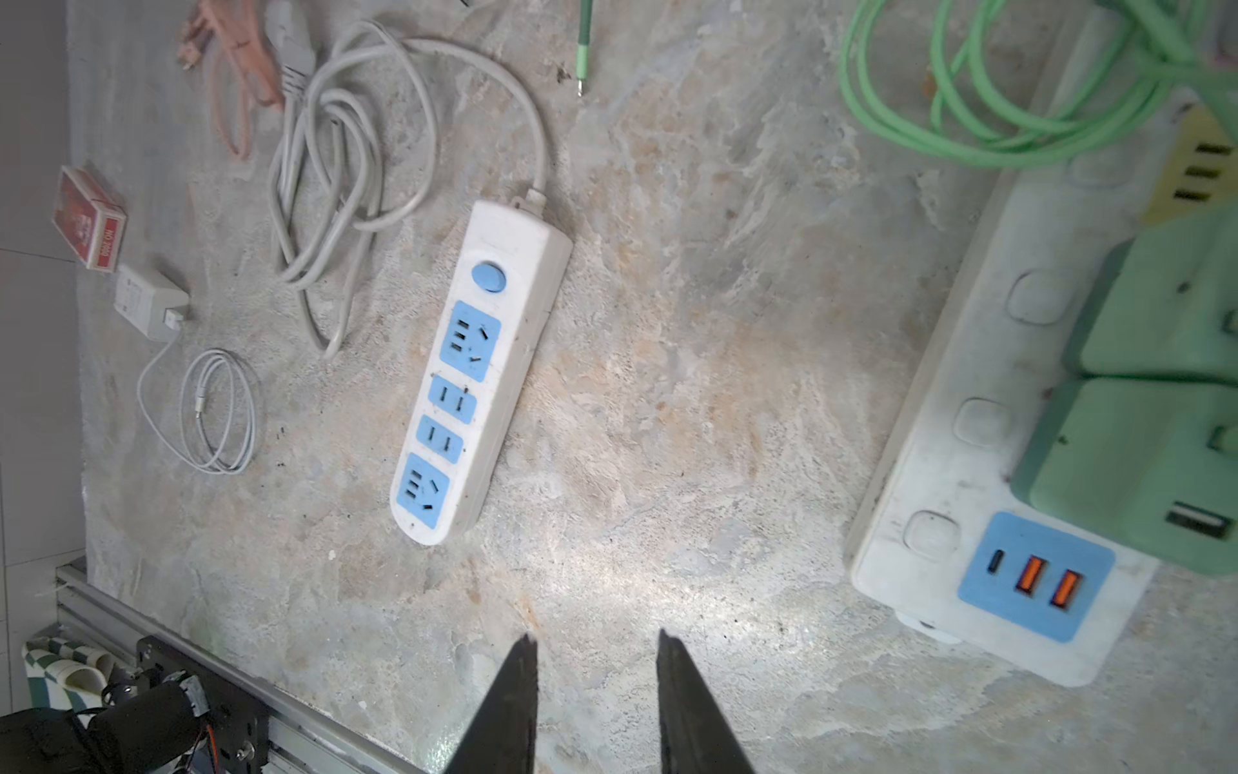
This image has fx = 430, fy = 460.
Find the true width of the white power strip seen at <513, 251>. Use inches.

About 2.2 inches.

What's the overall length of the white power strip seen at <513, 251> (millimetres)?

About 192 millimetres.

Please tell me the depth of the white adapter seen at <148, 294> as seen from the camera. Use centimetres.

About 38.4 centimetres.

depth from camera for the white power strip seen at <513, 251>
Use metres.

About 0.231 metres.

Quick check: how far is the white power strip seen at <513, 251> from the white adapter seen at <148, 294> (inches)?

About 15.1 inches.

